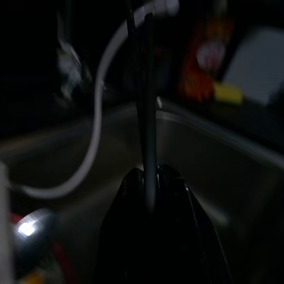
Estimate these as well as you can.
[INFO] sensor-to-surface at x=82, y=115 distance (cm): 48.8
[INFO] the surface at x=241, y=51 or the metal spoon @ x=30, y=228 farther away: surface at x=241, y=51
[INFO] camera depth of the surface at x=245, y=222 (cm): 55.6
